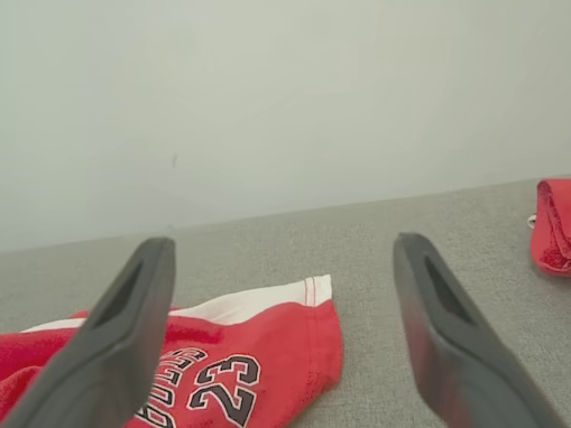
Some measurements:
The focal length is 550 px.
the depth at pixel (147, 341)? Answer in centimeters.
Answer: 8.9 centimeters, roughly.
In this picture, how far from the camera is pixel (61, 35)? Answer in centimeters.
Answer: Roughly 62.1 centimeters from the viewpoint.
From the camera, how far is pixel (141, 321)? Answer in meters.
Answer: 0.088 meters, roughly.
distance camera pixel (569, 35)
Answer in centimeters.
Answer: About 58.3 centimeters from the camera.
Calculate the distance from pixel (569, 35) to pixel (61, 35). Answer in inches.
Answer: Roughly 22.3 inches.
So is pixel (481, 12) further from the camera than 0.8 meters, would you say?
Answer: no
